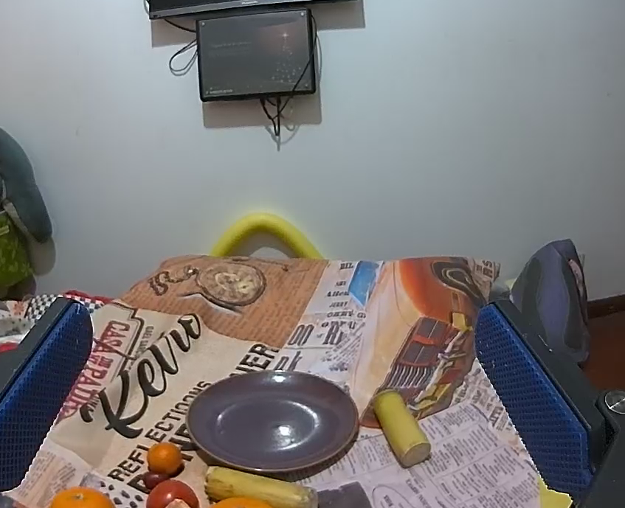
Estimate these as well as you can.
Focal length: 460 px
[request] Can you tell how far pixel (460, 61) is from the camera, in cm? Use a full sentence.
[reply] The camera is separated from pixel (460, 61) by 142.2 cm.
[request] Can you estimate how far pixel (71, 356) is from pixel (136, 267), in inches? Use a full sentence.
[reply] Pixel (71, 356) lies at a distance from pixel (136, 267) of about 67.7 in.
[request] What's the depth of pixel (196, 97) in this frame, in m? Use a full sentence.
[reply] In camera coordinates, pixel (196, 97) has a depth of 1.491 m.
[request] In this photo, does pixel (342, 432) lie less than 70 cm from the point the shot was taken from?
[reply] Yep.
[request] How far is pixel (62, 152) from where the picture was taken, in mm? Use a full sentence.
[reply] The distance between the lens and pixel (62, 152) is 1561 mm.
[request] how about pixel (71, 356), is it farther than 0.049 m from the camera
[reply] Yep.
